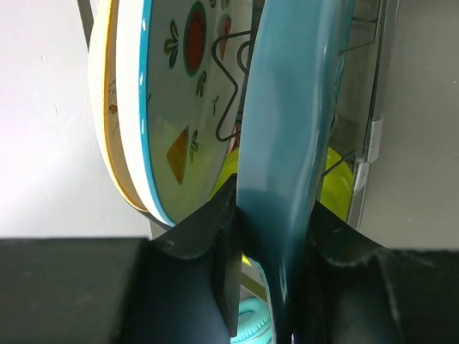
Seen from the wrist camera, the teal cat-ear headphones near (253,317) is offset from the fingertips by 0.5 inches to the left.
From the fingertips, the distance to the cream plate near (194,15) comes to 3.8 inches.
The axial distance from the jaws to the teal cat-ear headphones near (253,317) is 0.6 inches.
